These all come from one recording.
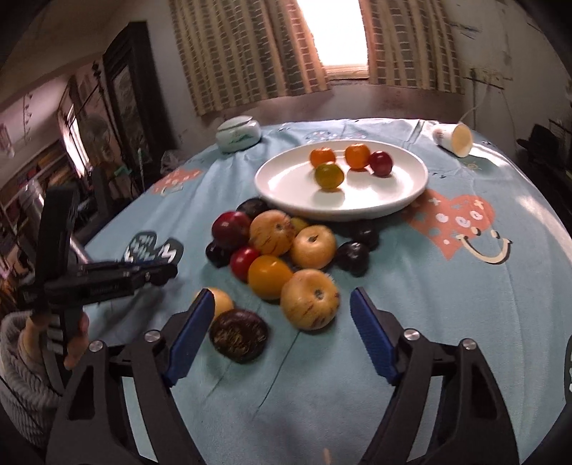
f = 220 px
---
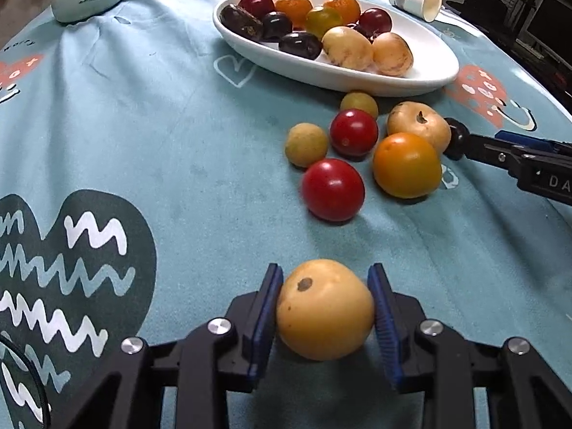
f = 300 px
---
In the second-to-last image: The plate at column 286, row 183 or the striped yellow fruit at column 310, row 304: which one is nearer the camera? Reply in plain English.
The striped yellow fruit is closer.

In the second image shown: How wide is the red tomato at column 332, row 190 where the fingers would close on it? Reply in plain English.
It's about 1.3 inches across.

